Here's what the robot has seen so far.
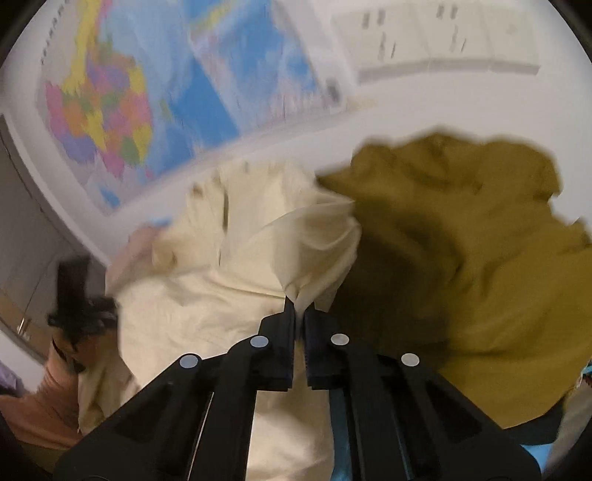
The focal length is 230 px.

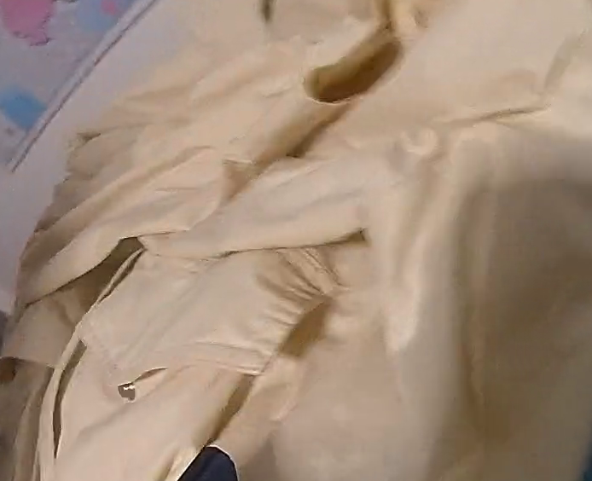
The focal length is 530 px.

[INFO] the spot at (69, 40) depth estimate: 24.6 inches.
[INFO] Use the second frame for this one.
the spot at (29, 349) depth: 13.6 inches.
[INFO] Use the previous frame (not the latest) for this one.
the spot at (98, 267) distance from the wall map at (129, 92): 53.9 inches.
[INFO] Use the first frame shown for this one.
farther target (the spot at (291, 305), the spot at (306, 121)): The spot at (306, 121).
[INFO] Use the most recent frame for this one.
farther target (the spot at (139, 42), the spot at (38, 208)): The spot at (38, 208).
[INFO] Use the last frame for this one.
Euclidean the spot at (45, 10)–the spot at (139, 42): 6.2 inches.
